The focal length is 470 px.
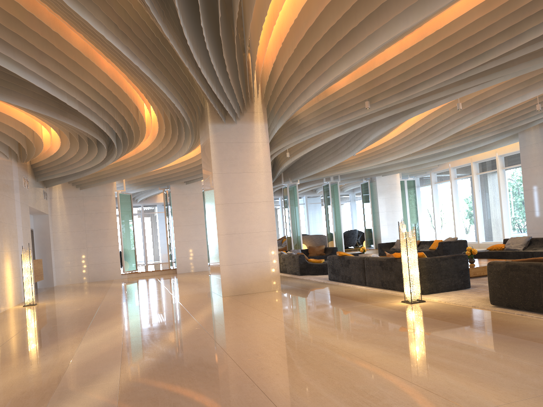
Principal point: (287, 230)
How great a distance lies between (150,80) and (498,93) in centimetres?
722

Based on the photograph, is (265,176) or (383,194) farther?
(383,194)

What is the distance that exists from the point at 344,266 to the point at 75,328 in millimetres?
5323

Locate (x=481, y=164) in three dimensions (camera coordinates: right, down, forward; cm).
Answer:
(777, -267, 1883)

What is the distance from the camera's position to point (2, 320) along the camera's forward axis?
28.4ft

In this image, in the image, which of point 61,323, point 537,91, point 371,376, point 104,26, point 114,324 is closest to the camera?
point 371,376

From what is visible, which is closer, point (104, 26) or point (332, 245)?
point (104, 26)

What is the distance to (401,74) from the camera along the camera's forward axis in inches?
328

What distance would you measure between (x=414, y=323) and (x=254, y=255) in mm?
4876

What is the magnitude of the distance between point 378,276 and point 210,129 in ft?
14.5

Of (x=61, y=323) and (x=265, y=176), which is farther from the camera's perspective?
(x=265, y=176)

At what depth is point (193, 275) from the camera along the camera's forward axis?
653 inches

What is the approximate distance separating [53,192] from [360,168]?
11617mm

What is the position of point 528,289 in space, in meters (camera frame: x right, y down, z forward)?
(2.74, 0.67, 5.34)

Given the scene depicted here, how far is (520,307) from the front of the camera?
5482 mm

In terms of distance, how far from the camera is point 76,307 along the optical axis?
982 cm

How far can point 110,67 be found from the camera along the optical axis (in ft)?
25.2

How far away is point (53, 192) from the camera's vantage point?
17515mm

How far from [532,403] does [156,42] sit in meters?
6.01

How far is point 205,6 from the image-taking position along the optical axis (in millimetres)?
6179

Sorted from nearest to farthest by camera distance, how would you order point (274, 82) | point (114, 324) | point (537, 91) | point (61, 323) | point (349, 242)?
point (114, 324), point (61, 323), point (274, 82), point (537, 91), point (349, 242)

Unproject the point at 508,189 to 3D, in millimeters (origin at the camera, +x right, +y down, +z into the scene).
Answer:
(8276, -1523, 17609)

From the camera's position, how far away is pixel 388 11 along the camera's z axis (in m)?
5.60
